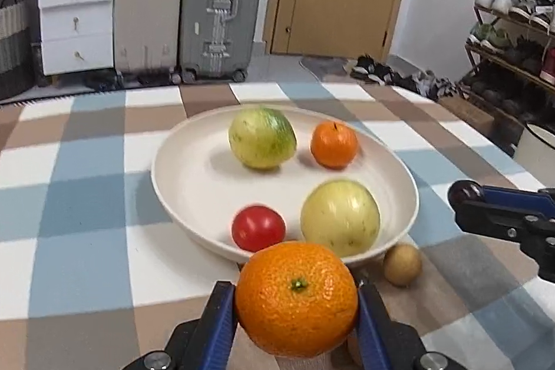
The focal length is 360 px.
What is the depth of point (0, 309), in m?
0.148
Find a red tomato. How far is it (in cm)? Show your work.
Location: (258, 225)
Opposite edges: (232, 236), (282, 217)
Apparent size = sqrt((282 - 232)**2 + (236 - 217)**2) = 53 px
True size ~ 3.0 cm
Depth = focal length * true size / apparent size = 360 * 3.0 / 53 = 20.4 cm
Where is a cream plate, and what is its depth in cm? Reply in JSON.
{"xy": [202, 186], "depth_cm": 26.5}
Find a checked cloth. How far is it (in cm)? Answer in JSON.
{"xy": [32, 252], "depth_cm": 18.6}
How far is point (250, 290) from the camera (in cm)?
10.8
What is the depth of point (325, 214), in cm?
19.9
